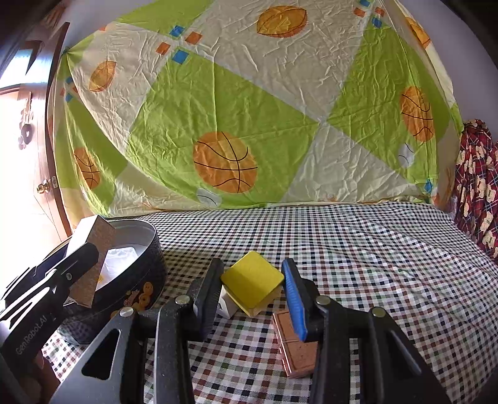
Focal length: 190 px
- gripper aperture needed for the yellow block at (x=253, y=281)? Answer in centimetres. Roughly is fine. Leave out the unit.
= 3
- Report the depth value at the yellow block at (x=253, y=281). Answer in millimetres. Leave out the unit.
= 106
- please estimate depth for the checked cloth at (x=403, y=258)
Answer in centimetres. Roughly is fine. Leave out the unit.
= 23
